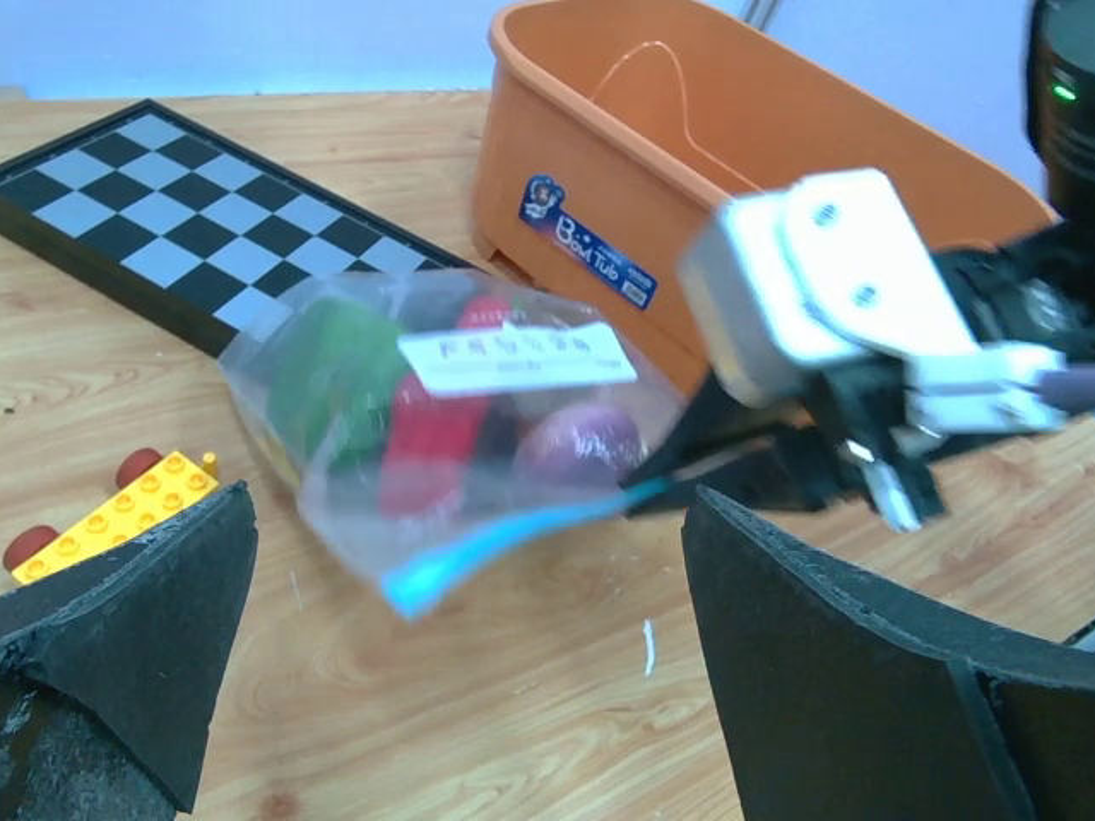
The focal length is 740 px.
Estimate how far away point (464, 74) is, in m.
0.800
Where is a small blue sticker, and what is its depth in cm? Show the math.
Location: (577, 240)
Edge pixels: (526, 189), (653, 298)
Apparent size = √((653 − 526)² + (298 − 189)²) = 167 px
Actual size ≈ 12.0 cm
Distance from the camera = focal length × actual size ÷ apparent size = 740 × 12.0 ÷ 167 = 53.2 cm
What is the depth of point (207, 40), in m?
0.653
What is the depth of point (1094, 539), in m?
0.556
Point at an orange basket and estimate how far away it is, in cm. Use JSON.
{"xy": [662, 115], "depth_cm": 68.3}
